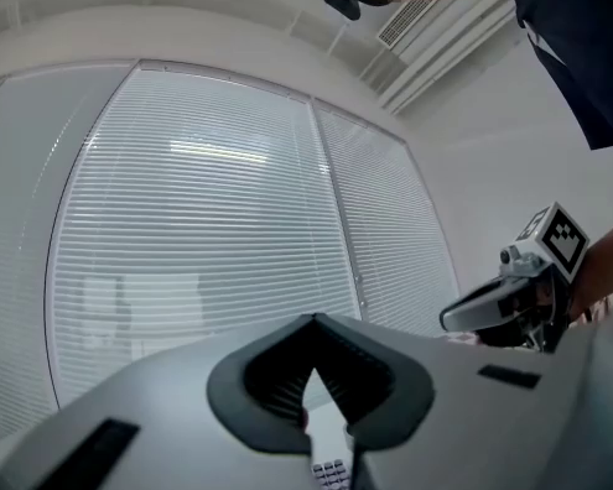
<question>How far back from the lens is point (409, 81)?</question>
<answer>4.0 feet</answer>
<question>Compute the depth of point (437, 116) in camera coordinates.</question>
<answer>4.3 feet</answer>
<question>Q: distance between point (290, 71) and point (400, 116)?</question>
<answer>4.4 feet</answer>
